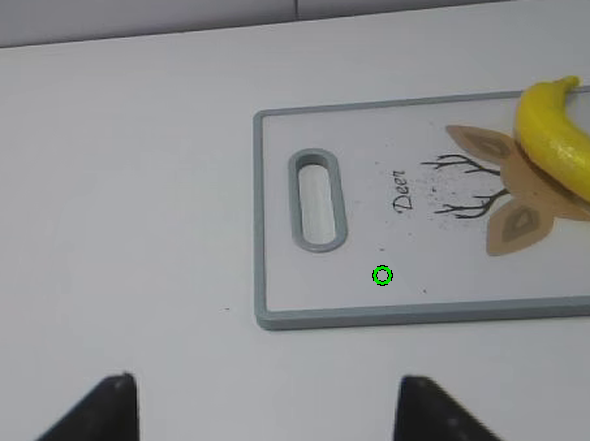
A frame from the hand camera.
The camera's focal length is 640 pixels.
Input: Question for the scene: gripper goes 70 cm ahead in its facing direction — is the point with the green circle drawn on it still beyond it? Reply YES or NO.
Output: NO
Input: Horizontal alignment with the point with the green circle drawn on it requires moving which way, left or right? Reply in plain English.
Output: I'm going with right.
